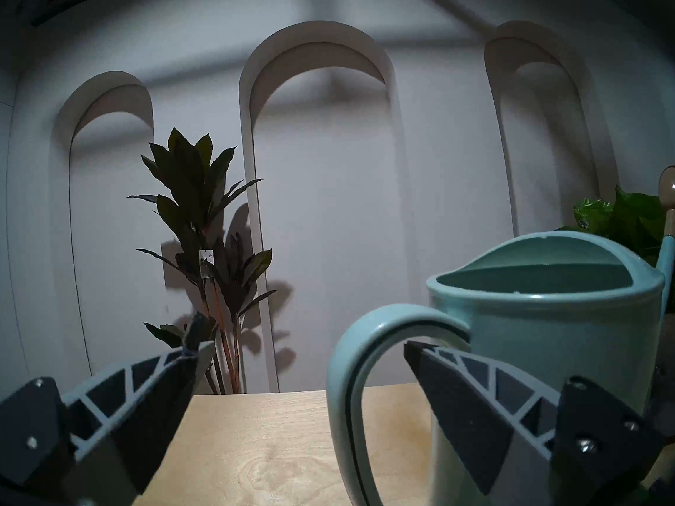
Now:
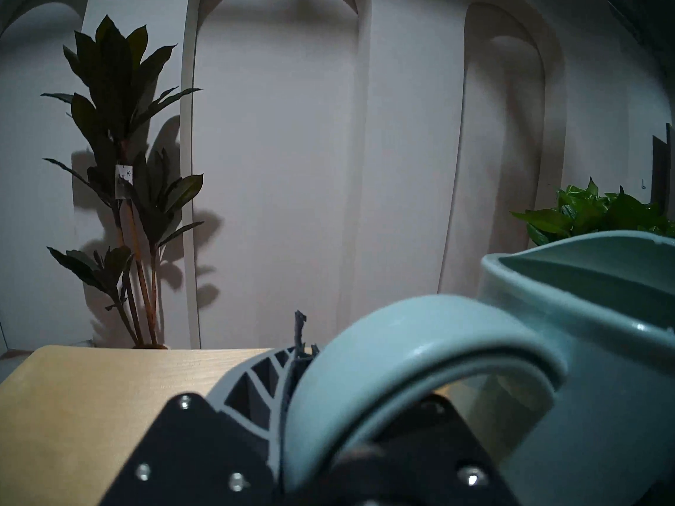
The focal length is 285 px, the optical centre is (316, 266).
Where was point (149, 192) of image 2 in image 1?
[229, 270]
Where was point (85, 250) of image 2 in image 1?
[176, 324]
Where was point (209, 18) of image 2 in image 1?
[260, 116]
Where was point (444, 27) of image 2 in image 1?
[466, 72]
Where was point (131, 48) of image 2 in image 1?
[200, 154]
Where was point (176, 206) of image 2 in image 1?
[252, 279]
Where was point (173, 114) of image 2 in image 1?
[242, 202]
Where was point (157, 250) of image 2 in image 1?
[237, 319]
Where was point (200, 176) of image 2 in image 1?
[269, 251]
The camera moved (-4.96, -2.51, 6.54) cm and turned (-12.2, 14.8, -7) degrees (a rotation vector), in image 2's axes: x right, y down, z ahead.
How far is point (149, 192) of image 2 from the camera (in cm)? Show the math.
In image 1: (229, 270)
Lens distortion: too large to triangulate
Estimated depth ≈ 109.6 cm
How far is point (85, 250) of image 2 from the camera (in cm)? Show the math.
In image 1: (176, 324)
Lens distortion: too large to triangulate
Estimated depth ≈ 117.7 cm
